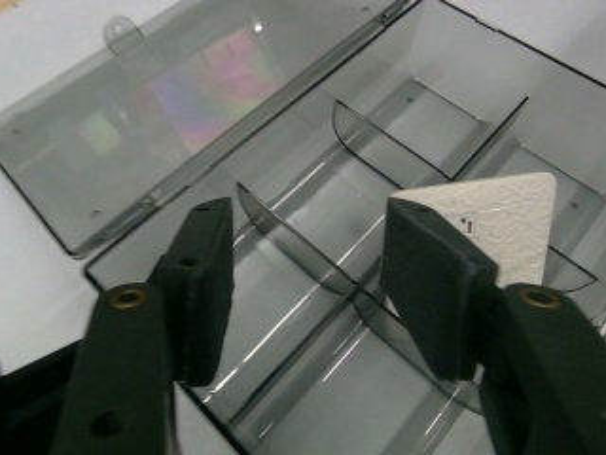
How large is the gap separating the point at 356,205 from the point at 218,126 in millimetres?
79

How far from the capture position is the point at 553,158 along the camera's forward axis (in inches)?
7.86

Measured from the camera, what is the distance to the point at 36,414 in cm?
6.1

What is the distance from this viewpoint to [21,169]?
186mm

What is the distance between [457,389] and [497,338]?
0.295 ft

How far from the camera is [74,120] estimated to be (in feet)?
0.657

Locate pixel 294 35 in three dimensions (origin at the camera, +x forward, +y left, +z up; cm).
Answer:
(23.4, 0.5, 10.9)

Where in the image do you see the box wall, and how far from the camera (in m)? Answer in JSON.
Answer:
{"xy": [599, 143], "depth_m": 0.177}

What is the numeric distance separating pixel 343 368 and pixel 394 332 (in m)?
0.024

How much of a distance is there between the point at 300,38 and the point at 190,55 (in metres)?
0.062

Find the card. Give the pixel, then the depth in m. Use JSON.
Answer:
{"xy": [514, 222], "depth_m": 0.142}

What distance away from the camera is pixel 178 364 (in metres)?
0.078

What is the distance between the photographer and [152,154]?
0.193m

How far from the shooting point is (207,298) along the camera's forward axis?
0.254 feet

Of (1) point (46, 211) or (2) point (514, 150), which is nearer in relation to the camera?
(1) point (46, 211)

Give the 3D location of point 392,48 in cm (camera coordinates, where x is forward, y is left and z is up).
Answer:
(21.8, -4.7, 9.4)

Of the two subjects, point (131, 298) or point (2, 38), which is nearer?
point (131, 298)

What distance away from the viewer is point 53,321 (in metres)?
0.156

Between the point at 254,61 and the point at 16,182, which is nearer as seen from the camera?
the point at 16,182
